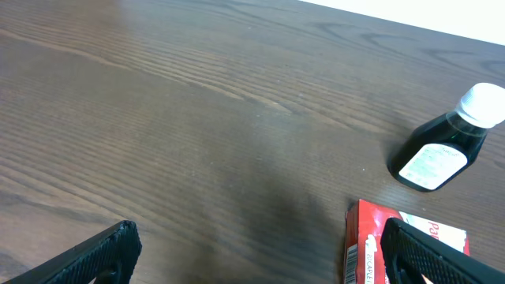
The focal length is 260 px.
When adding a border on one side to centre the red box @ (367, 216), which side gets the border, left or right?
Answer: Right.
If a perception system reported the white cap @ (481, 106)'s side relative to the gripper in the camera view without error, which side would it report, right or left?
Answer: Right.
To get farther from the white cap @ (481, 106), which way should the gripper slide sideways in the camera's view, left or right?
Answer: Left.
